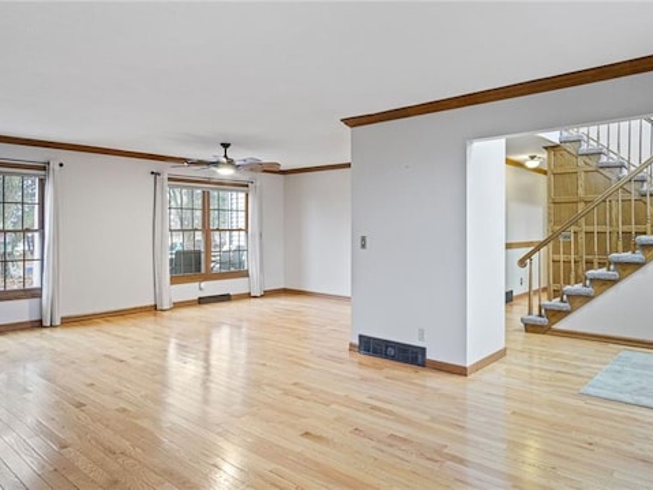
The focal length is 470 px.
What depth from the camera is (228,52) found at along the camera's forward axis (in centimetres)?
315

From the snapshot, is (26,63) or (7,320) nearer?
(26,63)

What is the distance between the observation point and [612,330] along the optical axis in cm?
511

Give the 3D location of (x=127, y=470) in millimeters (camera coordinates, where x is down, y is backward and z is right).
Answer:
(1250, -2691, -1096)

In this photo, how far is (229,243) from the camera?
29.4 feet

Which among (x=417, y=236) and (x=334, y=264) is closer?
(x=417, y=236)

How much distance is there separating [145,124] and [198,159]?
2543 millimetres

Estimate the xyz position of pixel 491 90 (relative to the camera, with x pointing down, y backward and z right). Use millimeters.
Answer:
(-1281, -3781, 1376)

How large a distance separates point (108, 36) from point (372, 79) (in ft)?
5.93

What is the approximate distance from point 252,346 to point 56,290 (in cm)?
307

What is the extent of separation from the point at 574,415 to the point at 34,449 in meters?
3.51

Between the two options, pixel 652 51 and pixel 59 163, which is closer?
pixel 652 51

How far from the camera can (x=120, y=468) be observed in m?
2.71

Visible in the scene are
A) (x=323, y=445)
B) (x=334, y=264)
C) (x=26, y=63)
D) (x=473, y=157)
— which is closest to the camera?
(x=323, y=445)

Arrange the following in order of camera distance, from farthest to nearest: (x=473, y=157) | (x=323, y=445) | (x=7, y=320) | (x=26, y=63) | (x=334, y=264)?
1. (x=334, y=264)
2. (x=7, y=320)
3. (x=473, y=157)
4. (x=26, y=63)
5. (x=323, y=445)

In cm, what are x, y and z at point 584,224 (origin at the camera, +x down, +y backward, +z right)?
(-29, -629, 363)

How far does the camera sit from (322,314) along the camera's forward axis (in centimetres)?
722

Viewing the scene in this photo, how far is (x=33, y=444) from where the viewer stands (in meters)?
3.05

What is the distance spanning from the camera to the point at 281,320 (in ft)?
22.5

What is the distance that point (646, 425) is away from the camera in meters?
2.97

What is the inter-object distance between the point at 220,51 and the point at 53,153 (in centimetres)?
465

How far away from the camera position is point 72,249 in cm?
684

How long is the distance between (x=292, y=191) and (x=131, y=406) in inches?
252
